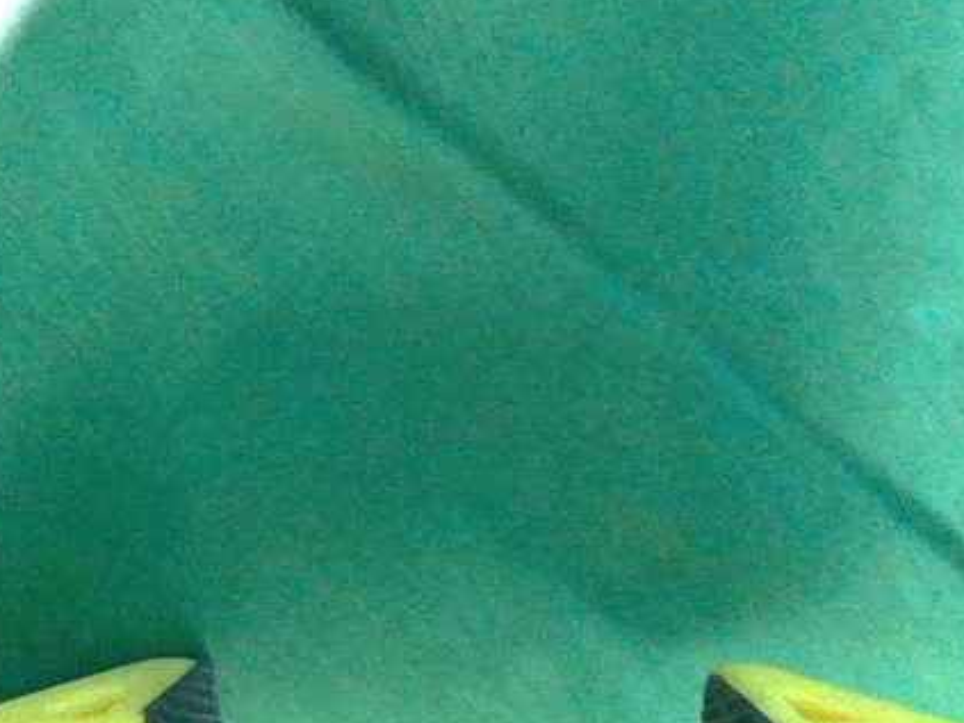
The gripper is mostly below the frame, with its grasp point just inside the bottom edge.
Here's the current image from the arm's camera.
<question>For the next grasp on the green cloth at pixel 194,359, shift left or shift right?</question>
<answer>left</answer>
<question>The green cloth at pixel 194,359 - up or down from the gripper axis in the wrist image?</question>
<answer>up</answer>
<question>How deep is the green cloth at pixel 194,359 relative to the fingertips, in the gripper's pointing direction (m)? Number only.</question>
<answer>0.015</answer>
